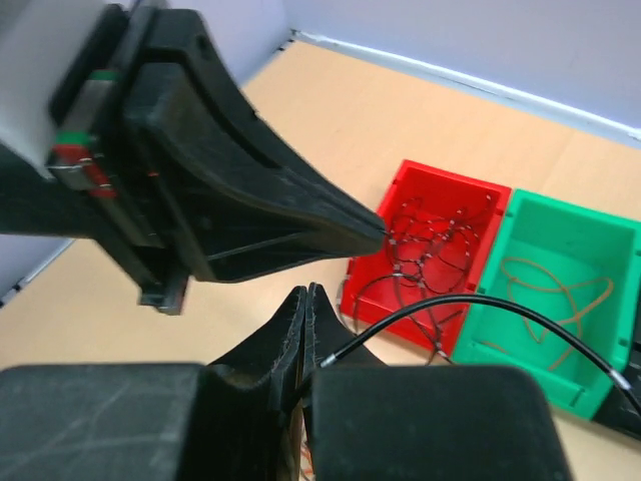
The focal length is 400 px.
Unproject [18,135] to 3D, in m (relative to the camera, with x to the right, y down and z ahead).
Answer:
(-0.072, -0.025, 0.092)

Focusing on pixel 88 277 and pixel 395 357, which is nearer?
pixel 395 357

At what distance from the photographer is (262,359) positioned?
8.0 centimetres

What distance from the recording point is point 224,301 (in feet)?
1.583

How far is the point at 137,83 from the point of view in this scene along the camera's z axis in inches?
4.16

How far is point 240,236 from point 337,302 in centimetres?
30.5

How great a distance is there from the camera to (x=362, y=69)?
2.170 feet

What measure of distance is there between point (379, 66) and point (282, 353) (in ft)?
2.185

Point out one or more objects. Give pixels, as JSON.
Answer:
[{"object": "black wire", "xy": [452, 299]}]

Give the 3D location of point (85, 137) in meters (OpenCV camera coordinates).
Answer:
(-0.057, -0.026, 0.095)

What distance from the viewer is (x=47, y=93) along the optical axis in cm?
9.8

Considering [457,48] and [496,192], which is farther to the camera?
[457,48]

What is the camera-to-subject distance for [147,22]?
0.118 meters

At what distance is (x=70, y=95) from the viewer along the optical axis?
0.342 ft

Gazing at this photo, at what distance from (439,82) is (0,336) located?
2.361ft

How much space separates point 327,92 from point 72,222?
0.571 metres

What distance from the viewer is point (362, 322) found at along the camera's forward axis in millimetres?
420
